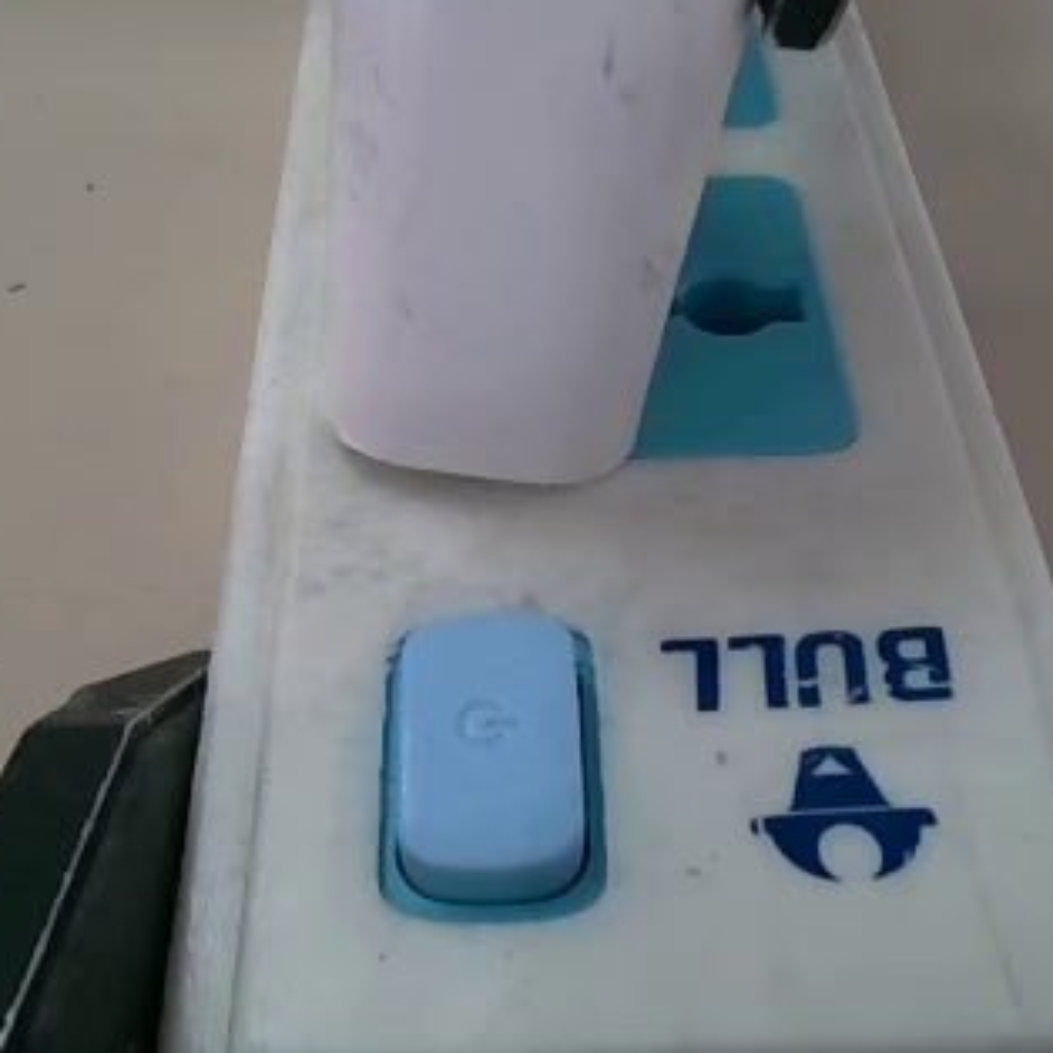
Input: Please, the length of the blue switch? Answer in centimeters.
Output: approximately 1.9 centimetres
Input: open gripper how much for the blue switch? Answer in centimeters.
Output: approximately 1.2 centimetres
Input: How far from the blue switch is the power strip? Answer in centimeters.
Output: approximately 1.1 centimetres
